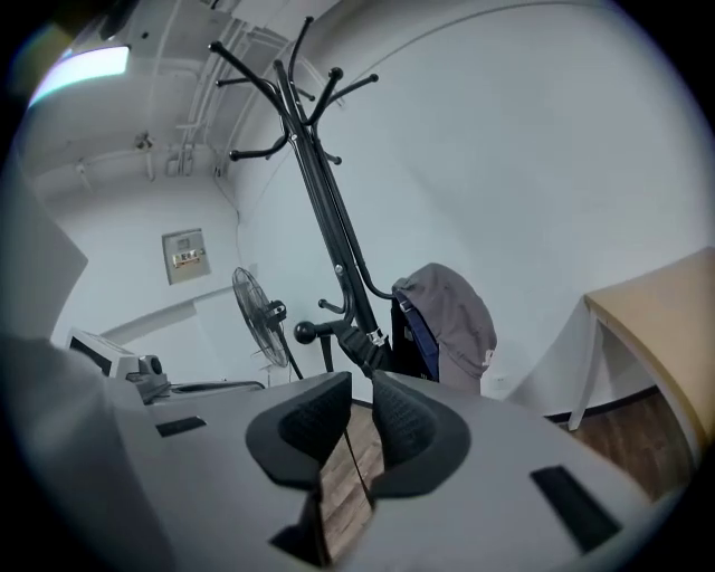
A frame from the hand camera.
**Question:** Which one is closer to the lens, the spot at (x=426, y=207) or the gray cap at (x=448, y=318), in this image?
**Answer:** The gray cap at (x=448, y=318)

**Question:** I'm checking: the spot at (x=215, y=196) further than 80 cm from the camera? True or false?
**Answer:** True

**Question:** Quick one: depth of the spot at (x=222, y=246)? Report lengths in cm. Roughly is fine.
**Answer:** 145 cm

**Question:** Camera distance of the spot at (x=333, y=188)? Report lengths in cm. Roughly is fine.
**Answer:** 26 cm

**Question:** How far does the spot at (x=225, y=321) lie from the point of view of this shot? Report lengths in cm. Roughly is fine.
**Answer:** 137 cm

